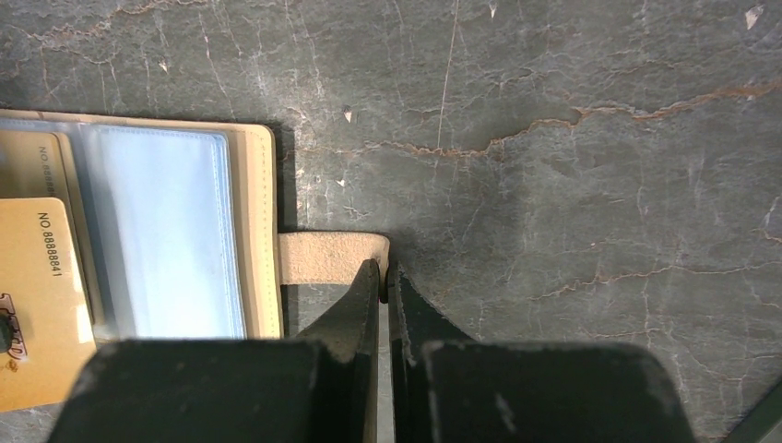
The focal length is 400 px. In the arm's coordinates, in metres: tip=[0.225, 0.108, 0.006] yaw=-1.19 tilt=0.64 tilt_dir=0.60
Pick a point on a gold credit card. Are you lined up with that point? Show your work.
Gold credit card: at (41, 293)
Where the gripper would land if lowered straight down: (386, 264)
Gap right in the image: about -0.126 m
Gap up in the image: about -0.010 m
Image right, in the arm's axes = (cos(yaw), sin(yaw)) = (cos(-1.19), sin(-1.19)) = (0.372, -0.928)
Image up, in the arm's axes = (-sin(yaw), cos(yaw)) = (0.928, 0.372)
Move = gap right * image right + gap up * image up = -0.126 * (0.372, -0.928) + (-0.010) * (0.928, 0.372) = (-0.056, 0.113) m
Goal = tip + move = (0.225, 0.108) + (-0.056, 0.113) = (0.169, 0.221) m
Distance to move = sqrt((-0.056)^2 + 0.113^2) = 0.126 m
Lined up (within 0.02 m)? 0.126 >= 0.02, so no
